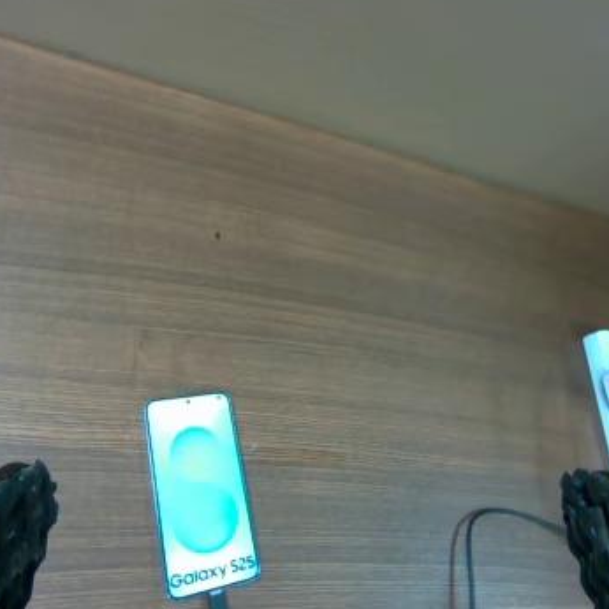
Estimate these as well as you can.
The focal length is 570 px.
* **shift to point the fingers at the phone (millimeters):** left 85, down 271
* **remaining end effector advance to the phone (millimeters):** 237
